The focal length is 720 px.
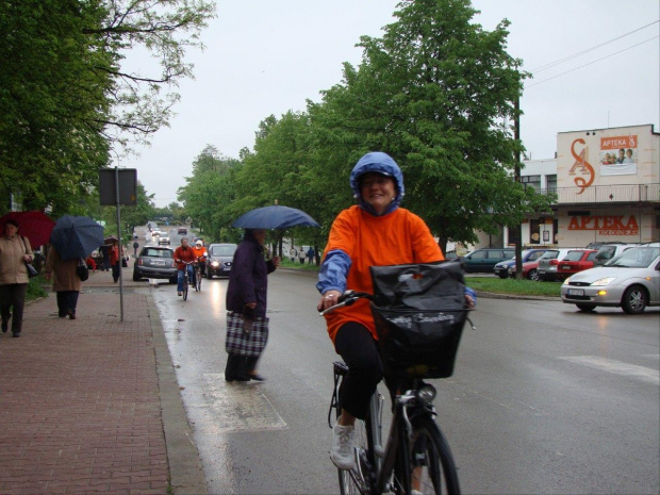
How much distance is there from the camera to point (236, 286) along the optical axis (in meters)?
8.31

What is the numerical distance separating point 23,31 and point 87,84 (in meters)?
3.34

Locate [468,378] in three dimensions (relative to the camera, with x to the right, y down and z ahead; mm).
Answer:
(1652, 1557, 8555)

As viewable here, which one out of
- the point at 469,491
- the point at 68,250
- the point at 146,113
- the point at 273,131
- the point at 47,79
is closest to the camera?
the point at 469,491

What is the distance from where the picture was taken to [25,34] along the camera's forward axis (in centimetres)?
926

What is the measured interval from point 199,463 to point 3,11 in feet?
22.2

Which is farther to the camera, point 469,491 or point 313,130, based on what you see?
point 313,130

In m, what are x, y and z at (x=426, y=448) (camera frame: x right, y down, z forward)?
(0.43, 0.89, 3.19)

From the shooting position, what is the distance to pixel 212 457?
5430 millimetres

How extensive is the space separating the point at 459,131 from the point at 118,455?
25.1m

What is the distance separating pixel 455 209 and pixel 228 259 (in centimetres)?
1173

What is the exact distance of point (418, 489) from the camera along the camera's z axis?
3225 millimetres

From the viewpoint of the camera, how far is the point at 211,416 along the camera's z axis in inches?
265

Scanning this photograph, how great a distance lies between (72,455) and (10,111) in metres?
6.59

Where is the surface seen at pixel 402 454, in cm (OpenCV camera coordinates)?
(33, 95, 330)

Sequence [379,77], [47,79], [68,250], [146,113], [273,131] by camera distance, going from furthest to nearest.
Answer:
[273,131]
[379,77]
[146,113]
[68,250]
[47,79]

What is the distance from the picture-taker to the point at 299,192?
151 ft

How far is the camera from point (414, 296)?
3.12m

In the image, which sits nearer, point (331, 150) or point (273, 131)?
point (331, 150)

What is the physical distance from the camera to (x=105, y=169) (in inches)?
565

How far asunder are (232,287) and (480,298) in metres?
16.2

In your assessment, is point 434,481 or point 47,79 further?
point 47,79

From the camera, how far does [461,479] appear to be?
4887 mm
